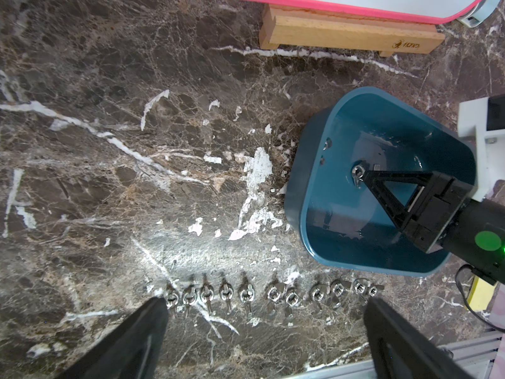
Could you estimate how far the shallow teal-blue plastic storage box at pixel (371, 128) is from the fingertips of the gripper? Straight-line range from the fingertips to the shallow teal-blue plastic storage box: 253 millimeters.
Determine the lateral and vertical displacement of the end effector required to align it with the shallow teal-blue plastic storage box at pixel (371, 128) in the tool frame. The in-plane displacement from the gripper axis to the shallow teal-blue plastic storage box at pixel (371, 128) amounts to 136 millimeters right and 31 millimeters up.
